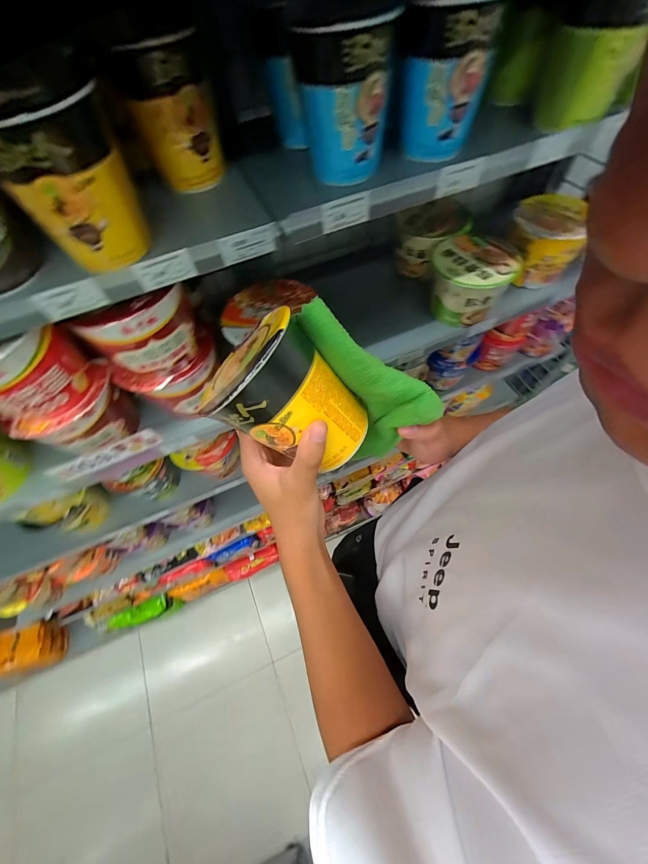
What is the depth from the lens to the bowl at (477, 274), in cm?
56.3
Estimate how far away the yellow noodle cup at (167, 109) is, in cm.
36.3
